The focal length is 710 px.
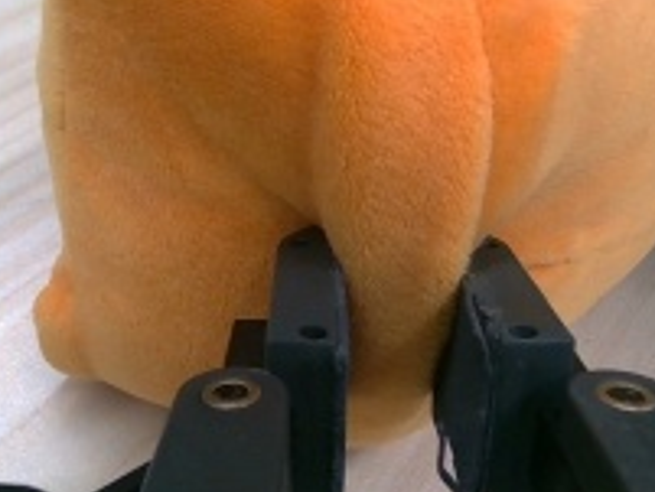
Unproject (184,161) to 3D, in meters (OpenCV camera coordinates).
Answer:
(-0.020, -0.012, 0.100)

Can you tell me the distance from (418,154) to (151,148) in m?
0.038

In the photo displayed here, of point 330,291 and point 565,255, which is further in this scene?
point 565,255

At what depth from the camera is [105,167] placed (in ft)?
0.314

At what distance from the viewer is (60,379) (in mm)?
147

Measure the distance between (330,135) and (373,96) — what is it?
0.012 metres

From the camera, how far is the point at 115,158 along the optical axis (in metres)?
0.095

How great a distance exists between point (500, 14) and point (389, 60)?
0.060ft

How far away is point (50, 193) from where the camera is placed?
0.174 metres

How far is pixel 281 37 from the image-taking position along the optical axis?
93mm

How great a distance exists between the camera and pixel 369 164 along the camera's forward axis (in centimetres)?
8.2

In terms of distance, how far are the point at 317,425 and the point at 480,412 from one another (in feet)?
0.058

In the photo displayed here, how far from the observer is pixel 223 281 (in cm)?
10.0

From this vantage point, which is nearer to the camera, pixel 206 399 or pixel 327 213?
pixel 206 399

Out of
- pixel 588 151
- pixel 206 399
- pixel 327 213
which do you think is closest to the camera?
pixel 206 399

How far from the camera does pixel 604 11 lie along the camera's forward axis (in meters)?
0.106

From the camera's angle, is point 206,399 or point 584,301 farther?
point 584,301

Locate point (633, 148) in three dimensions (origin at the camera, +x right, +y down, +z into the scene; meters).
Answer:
(0.054, -0.017, 0.124)

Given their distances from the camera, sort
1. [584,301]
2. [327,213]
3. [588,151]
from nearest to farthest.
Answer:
[327,213] → [588,151] → [584,301]

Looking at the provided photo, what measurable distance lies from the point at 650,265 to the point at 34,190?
0.168 metres

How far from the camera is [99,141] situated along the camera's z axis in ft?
0.309

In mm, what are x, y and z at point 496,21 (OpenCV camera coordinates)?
(23, -31, 97)
